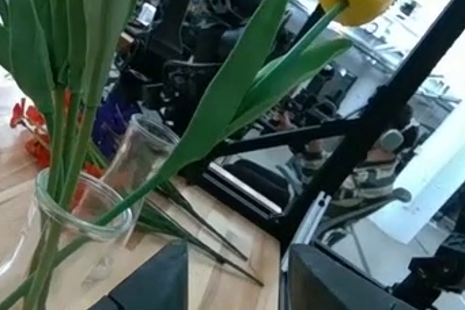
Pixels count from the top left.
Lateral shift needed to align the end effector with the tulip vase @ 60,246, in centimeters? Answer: left 7.2 centimetres
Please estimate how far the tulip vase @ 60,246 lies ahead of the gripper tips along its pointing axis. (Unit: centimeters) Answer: 7.3 centimetres
